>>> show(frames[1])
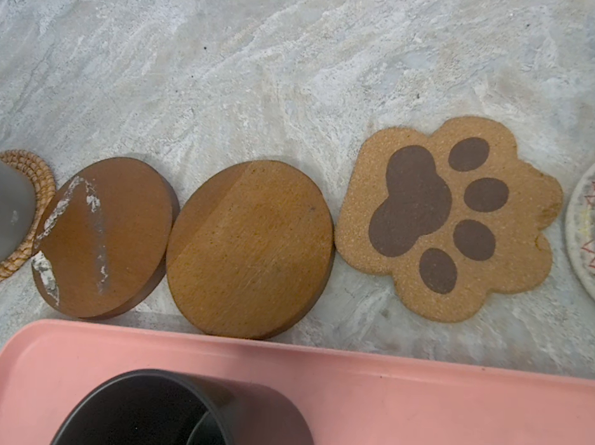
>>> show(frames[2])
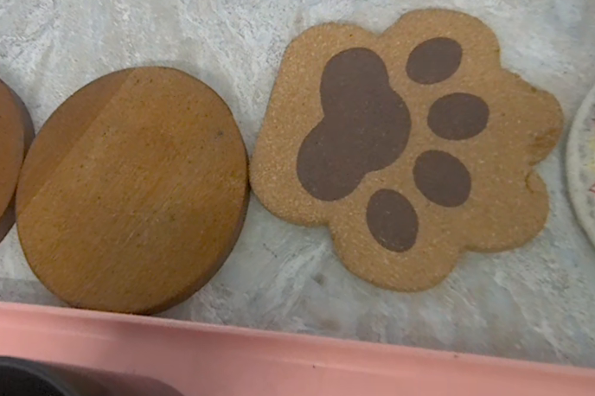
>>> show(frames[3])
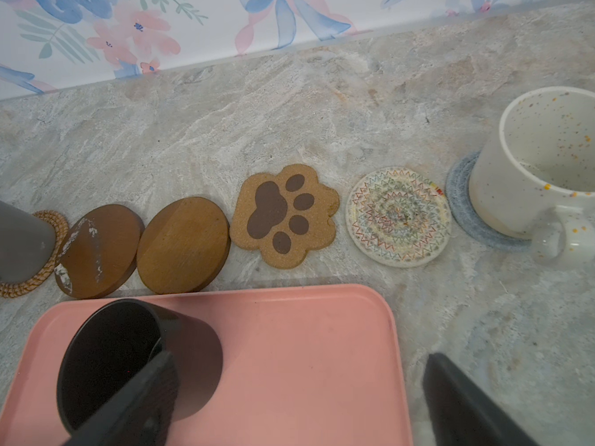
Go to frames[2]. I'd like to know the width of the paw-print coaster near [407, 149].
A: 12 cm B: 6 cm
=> A: 12 cm
